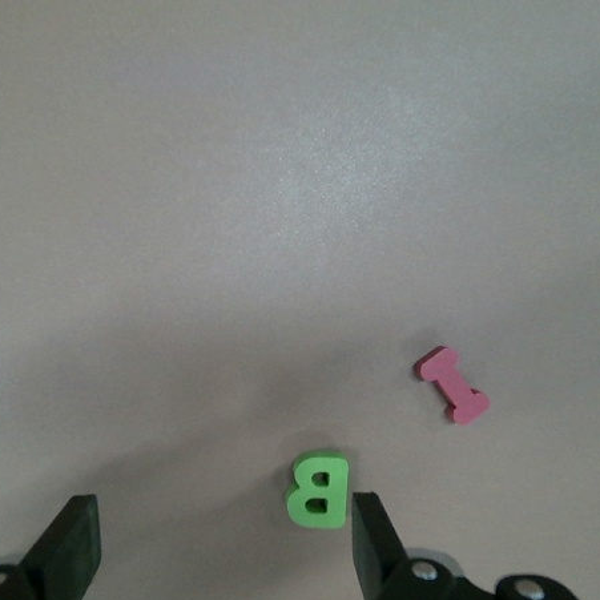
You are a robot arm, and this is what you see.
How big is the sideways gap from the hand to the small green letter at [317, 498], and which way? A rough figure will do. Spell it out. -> right by four centimetres
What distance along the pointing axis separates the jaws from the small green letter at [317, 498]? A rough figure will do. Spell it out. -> five centimetres
